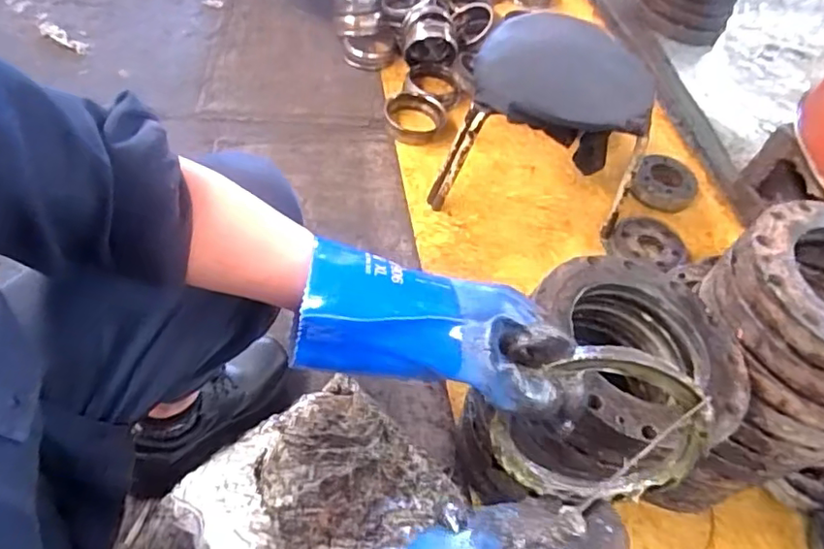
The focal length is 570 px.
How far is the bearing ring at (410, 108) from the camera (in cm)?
126.2
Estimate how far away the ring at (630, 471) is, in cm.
43.0
